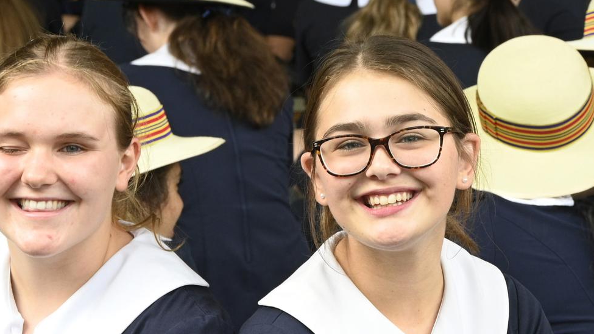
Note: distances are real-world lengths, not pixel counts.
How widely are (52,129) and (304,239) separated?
1.60 meters

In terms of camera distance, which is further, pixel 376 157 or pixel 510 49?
pixel 510 49

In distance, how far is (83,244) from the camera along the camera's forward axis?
6.10 feet

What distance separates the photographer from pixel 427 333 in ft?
6.09

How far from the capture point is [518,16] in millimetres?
3539

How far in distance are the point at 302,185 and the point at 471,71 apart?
2.73 ft

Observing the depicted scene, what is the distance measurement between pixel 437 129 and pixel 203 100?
1.44m

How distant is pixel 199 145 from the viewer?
105 inches

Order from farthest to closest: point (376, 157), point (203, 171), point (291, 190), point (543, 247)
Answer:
point (291, 190) → point (203, 171) → point (543, 247) → point (376, 157)

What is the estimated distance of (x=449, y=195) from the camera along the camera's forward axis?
5.84 feet

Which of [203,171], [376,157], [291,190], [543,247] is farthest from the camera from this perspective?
[291,190]

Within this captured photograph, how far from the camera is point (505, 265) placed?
231 cm

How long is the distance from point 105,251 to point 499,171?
1.07 metres

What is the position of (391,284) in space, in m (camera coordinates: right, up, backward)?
(0.18, -0.23, -1.83)

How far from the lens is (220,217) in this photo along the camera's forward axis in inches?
119

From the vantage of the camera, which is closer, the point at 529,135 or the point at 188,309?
the point at 188,309

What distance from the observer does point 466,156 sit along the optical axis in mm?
1893

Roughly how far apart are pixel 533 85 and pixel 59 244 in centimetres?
128

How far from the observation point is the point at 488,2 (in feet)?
11.7

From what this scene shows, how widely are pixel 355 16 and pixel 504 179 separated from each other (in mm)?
1791

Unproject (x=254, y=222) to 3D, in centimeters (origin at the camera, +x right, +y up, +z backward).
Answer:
(-14, -18, -308)

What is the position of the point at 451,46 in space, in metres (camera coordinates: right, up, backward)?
(0.57, 0.44, -3.49)

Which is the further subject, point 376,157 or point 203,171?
point 203,171
